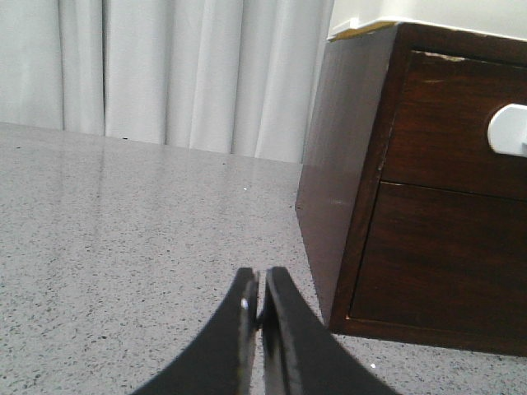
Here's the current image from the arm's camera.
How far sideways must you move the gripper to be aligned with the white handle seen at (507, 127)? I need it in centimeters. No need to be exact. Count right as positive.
15
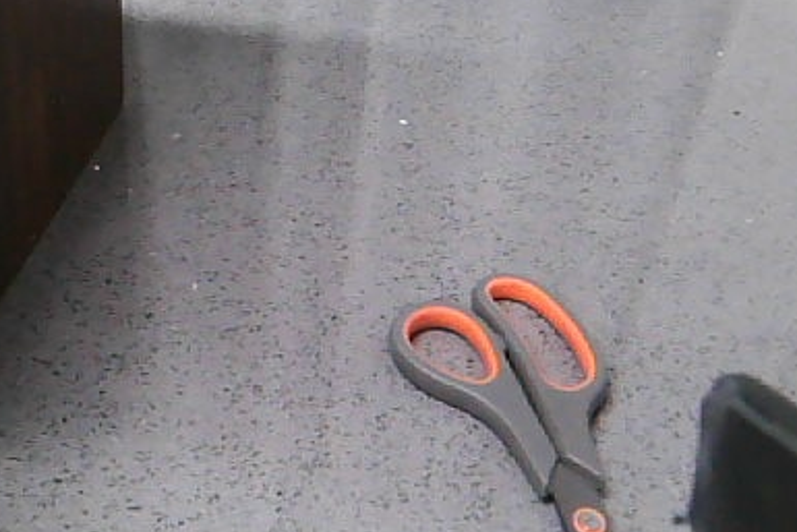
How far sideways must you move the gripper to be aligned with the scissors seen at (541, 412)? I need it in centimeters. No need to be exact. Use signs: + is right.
7
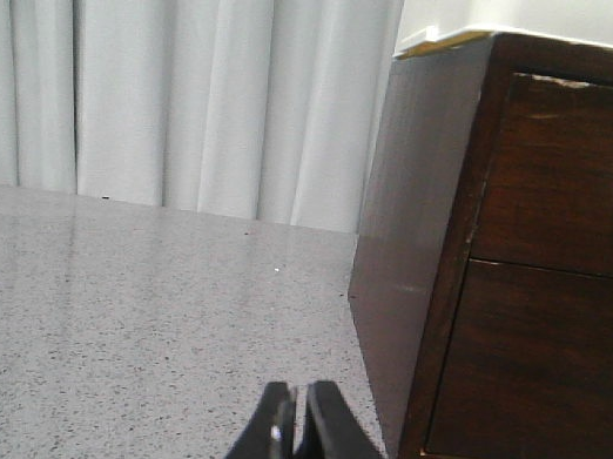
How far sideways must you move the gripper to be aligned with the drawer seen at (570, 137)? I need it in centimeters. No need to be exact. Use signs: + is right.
11
